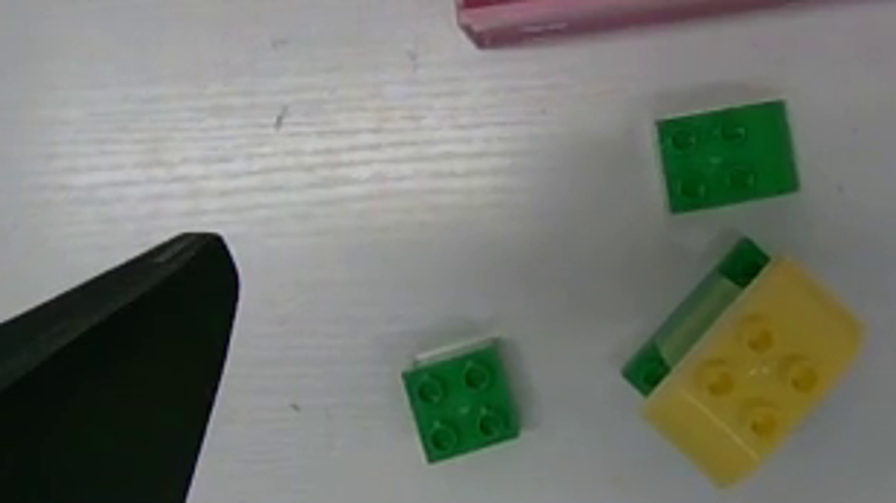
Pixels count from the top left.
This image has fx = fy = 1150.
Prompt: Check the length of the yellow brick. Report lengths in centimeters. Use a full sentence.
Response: The overall length of the yellow brick works out to 6.0 centimetres.

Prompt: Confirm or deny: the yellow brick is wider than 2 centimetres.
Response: yes

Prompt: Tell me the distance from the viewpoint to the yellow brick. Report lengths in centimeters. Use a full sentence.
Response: The camera depth at the yellow brick is 30.7 centimetres.

